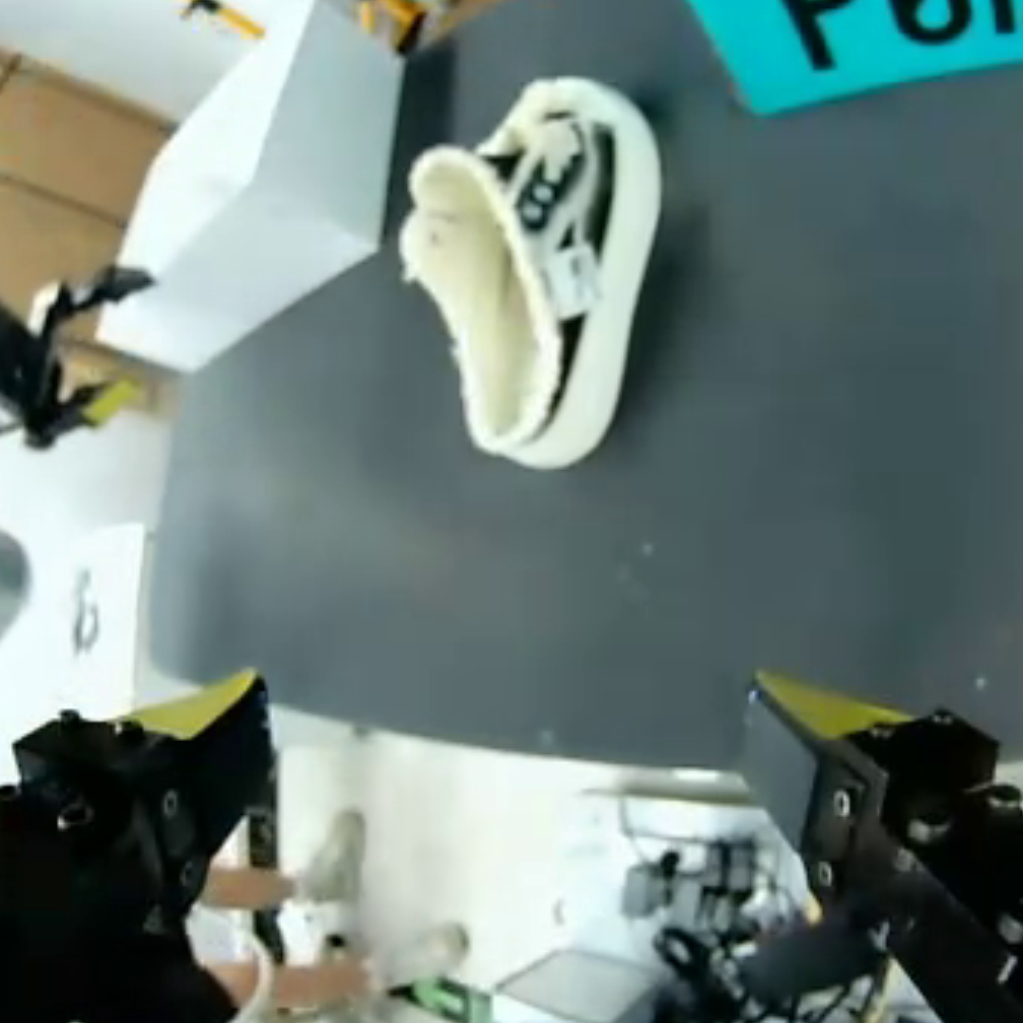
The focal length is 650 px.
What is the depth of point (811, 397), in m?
0.290
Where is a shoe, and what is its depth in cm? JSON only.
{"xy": [525, 235], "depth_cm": 30.5}
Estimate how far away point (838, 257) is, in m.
0.294
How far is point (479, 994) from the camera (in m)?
1.082
